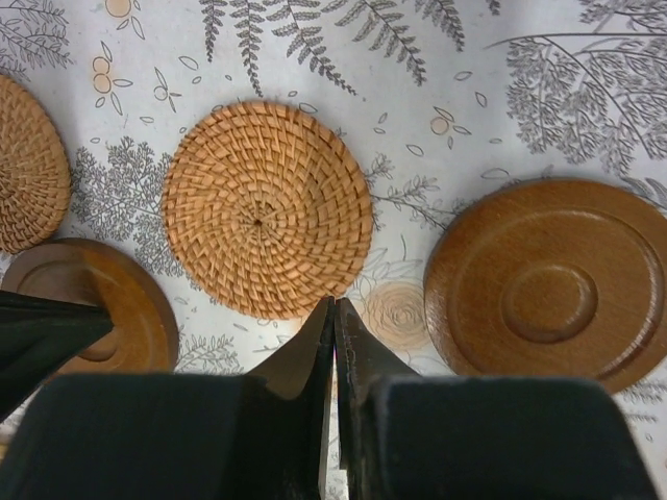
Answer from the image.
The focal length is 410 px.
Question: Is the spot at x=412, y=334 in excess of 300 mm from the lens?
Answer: no

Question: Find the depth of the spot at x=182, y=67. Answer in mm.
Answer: ~187 mm

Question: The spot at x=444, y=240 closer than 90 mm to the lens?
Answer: no

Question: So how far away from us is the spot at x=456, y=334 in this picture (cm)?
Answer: ~19 cm

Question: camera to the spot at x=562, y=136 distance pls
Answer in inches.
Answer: ~7 in

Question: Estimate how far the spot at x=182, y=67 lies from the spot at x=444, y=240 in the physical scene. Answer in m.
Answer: ~0.14 m

